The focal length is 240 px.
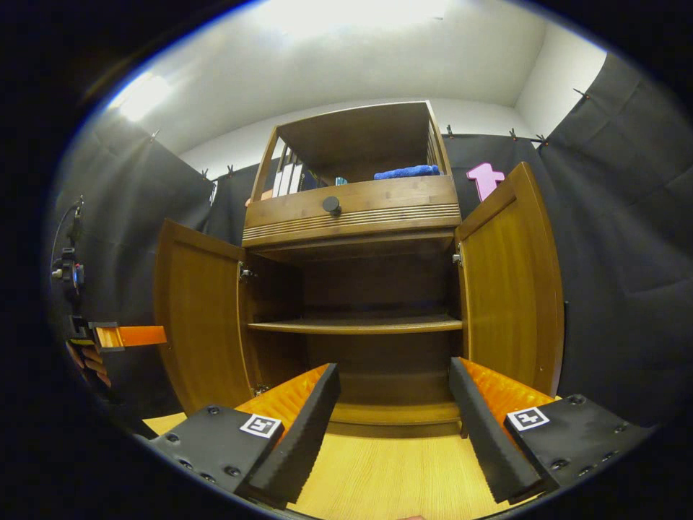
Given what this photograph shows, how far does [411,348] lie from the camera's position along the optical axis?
0.780 meters

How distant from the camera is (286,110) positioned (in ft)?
6.988

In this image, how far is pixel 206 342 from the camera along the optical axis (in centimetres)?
42.0

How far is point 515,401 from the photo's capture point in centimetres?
6.4

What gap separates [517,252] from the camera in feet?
0.749

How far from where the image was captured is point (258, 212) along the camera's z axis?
2.065ft

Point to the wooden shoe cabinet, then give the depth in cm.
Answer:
[357,289], 89.4 cm

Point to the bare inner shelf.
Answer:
(357,325)

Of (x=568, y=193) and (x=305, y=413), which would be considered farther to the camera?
(x=568, y=193)

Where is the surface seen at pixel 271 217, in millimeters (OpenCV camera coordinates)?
(-209, -131, 608)

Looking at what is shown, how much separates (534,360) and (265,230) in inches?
25.45

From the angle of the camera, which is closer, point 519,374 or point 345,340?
point 519,374

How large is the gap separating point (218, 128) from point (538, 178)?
3.508m

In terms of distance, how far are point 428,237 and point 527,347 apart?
13.63 inches

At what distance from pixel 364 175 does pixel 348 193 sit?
21.12 inches

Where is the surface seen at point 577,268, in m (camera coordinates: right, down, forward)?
(1.045, 0.035, 0.664)

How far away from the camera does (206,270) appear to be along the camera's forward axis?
47.1 centimetres

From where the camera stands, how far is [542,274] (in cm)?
17.4

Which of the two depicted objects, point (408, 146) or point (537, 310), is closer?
point (537, 310)
